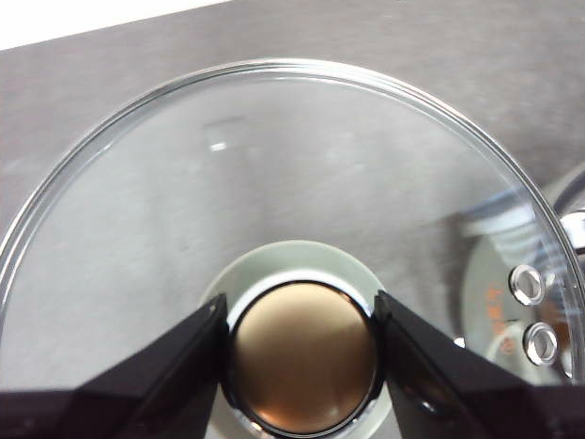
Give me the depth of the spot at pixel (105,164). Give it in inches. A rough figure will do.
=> 18 in.
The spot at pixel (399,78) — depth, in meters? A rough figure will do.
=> 0.48 m.
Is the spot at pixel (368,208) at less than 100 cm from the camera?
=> Yes.
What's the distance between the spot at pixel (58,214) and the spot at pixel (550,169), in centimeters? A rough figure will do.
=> 51 cm.
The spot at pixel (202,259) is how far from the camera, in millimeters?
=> 426 mm.
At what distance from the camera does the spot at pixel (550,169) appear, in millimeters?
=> 444 mm.
